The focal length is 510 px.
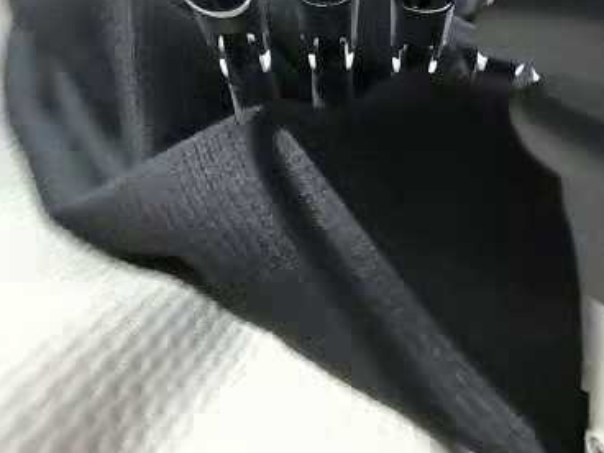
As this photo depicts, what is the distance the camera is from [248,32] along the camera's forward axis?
0.378ft

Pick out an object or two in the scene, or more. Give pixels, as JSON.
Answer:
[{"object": "black cloth", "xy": [368, 237]}]

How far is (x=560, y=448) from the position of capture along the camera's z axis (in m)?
0.085

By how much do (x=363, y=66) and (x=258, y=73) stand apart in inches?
1.18

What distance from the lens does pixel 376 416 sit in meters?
0.095

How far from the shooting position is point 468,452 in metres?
0.091

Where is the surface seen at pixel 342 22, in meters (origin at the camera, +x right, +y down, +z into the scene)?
(0.010, -0.047, 0.121)

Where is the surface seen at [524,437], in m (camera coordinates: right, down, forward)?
(0.039, 0.037, 0.087)

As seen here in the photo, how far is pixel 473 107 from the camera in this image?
116mm

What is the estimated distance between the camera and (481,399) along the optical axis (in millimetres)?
89

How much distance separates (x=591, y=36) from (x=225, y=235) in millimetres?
67

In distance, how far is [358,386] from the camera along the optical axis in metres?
0.095

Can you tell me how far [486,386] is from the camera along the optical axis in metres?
0.089
